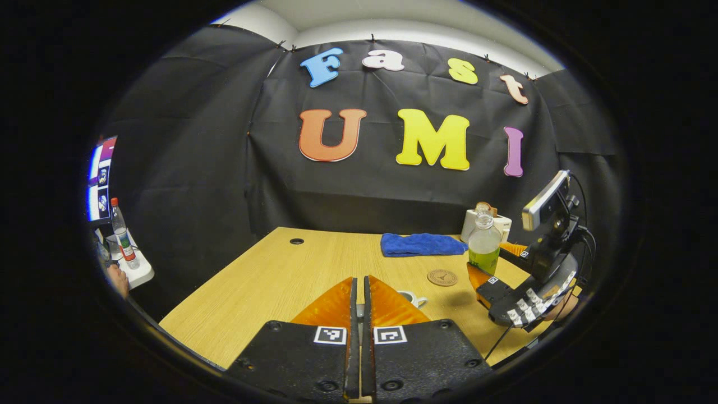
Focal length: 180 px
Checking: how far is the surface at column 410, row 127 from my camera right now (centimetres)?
68.0
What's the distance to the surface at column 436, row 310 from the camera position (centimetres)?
27.8
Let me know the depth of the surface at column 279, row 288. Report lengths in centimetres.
31.9
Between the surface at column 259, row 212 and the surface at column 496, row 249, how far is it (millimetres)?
896
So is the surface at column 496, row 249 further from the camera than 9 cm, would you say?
yes
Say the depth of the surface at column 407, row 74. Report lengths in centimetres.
64.8
